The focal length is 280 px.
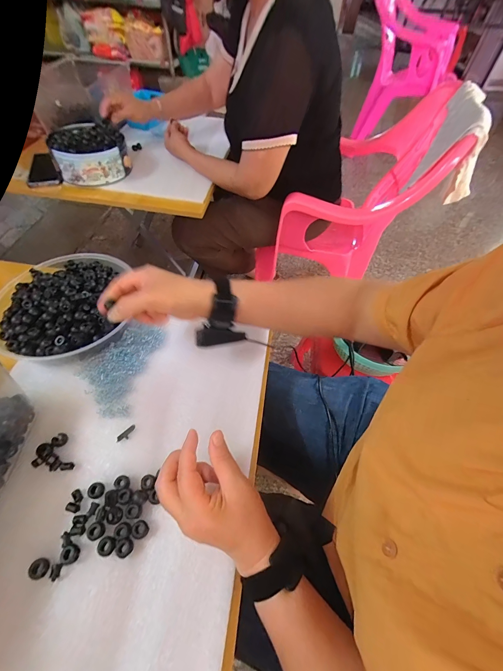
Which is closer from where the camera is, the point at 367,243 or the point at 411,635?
the point at 411,635

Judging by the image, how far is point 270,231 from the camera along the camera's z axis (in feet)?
2.712

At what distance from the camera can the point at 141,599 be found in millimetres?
284

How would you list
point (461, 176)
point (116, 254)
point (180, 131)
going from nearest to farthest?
point (461, 176) < point (180, 131) < point (116, 254)

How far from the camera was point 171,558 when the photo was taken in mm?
305

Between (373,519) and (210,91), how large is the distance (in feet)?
3.579

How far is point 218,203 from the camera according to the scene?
0.784 metres

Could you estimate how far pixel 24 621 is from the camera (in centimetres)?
27.1

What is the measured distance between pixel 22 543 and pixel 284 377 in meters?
0.394

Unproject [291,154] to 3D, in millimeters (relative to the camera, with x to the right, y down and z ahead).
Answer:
(94, -425, 665)

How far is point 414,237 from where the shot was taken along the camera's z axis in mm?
1392

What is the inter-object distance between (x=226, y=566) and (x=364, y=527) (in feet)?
0.516

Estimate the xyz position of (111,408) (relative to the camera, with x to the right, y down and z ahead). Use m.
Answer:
(-0.194, 0.101, 0.394)

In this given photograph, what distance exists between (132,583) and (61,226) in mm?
1545

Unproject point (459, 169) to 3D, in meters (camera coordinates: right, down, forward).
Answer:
(0.475, -0.380, 0.647)

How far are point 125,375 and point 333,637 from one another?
0.378m

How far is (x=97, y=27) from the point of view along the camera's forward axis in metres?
1.711

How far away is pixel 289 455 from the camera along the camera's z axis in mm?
483

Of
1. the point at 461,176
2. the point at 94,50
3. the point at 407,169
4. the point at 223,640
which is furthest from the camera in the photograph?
the point at 94,50

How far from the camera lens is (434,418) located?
0.815ft

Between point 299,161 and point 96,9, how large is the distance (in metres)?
2.019

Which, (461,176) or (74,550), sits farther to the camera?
(461,176)

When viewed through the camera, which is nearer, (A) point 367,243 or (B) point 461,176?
(B) point 461,176
